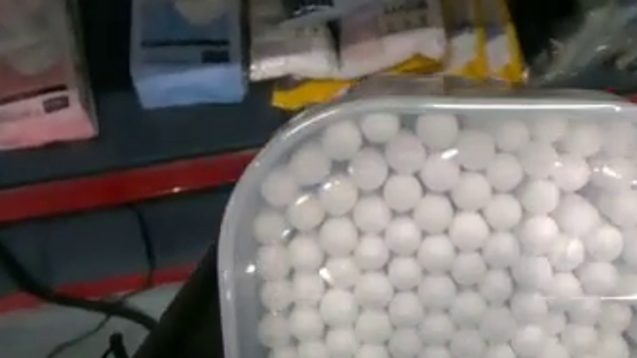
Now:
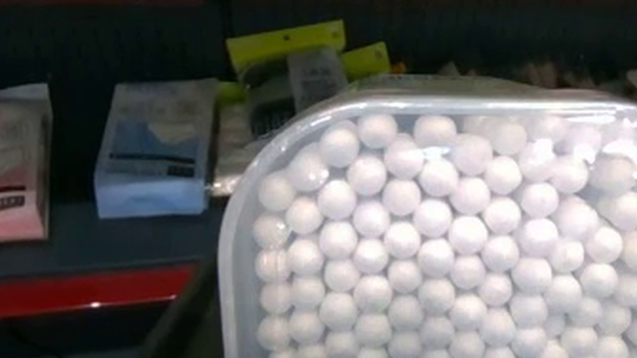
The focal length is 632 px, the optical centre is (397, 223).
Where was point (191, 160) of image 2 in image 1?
[224, 42]
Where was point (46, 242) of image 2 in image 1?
[99, 137]
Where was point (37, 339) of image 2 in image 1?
hidden
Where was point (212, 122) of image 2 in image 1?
out of view
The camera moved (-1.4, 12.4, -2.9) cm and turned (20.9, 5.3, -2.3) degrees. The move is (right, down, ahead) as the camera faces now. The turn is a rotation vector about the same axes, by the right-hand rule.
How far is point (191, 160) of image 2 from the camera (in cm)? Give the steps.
In image 1: (224, 42)
Lens distortion: small
With the camera's turn undone = (224, 42) rotated by (-20.9, -5.3, 2.3) degrees = (170, 268)
Disparity in y = 268 - 160 = 108 px
Pixels from centre = 268 - 223 = 45 px
Depth = (focal length × move down - pixels from centre × move ahead) / disparity = (632 × 12.4 - 45 × (-2.9)) / 108 = (7836.8 - (-130.5)) / 108 = 7967.3 / 108 = 73.8 cm
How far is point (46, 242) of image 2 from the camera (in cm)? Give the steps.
In image 1: (99, 137)
Lens distortion: small
With the camera's turn undone = (99, 137) rotated by (-20.9, -5.3, 2.3) degrees = (18, 358)
Disparity in y = 358 - 242 = 116 px
Pixels from centre = 358 - 223 = 135 px
Depth = (focal length × move down - pixels from centre × move ahead) / disparity = (632 × 12.4 - 135 × (-2.9)) / 116 = (7836.8 - (-391.5)) / 116 = 8228.3 / 116 = 70.9 cm
